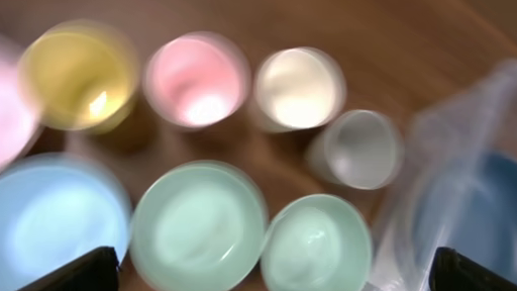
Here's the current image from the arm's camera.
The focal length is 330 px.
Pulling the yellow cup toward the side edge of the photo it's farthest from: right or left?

Right

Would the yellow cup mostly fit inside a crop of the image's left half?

Yes

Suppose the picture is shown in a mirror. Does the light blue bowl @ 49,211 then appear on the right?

Yes

